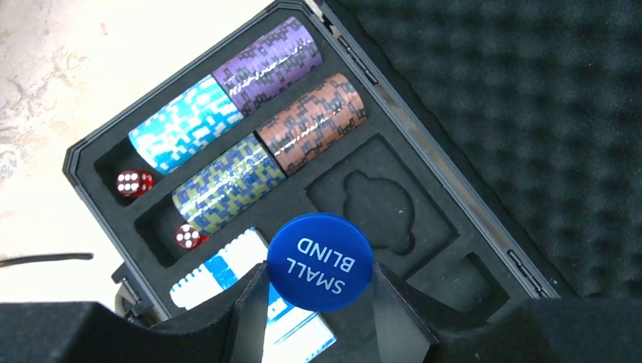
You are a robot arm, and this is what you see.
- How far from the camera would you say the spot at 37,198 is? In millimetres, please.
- approx. 276 millimetres
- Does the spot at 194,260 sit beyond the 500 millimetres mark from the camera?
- no
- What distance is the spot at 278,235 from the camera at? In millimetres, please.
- approx. 143 millimetres
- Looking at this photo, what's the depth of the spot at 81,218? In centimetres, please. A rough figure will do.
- approx. 27 centimetres
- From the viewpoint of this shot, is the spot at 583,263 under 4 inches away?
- no
